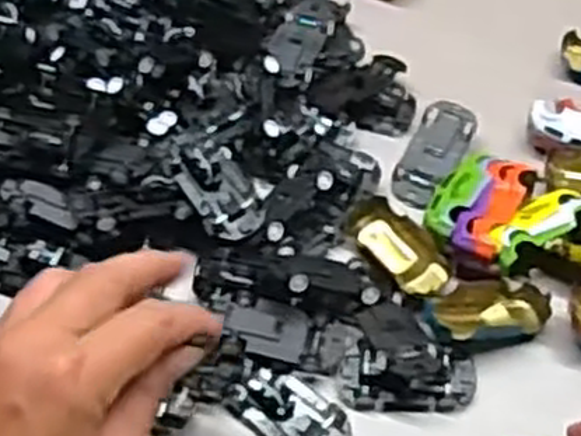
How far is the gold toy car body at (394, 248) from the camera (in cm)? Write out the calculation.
Opposite edges: (354, 210), (447, 289)
True size ≈ 6.4 cm
Size in the image = √((447 − 354)² + (289 − 210)²) = 122 px
Focal length ≈ 980 px
Depth = focal length × true size ÷ size in the image = 980 × 6.4 ÷ 122 = 51.4 cm
